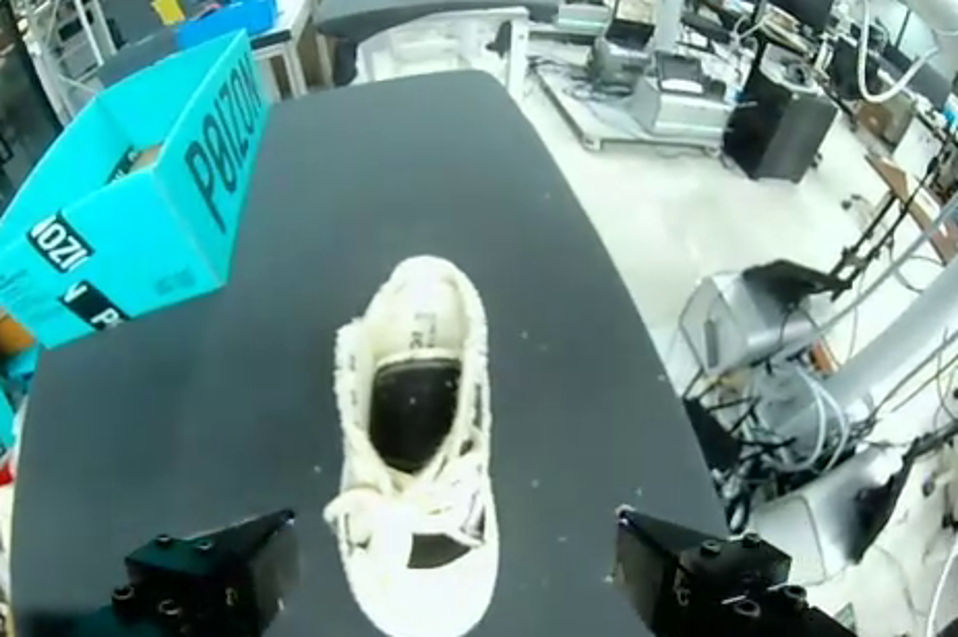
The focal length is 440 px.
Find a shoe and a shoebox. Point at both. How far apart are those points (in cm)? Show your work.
Shoe: at (412, 520), depth ≈ 21.1 cm
Shoebox: at (118, 230), depth ≈ 27.6 cm
Offset across the image ≈ 32.6 cm
Depth offset = 27.6 − 21.1 = 6.5 cm
Straight-line distance = √(offset across the image² + depth offset²) = √(32.6² + 6.5²) = 33.2 cm
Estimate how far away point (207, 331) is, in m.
0.355
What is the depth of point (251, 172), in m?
0.472
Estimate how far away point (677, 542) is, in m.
0.077
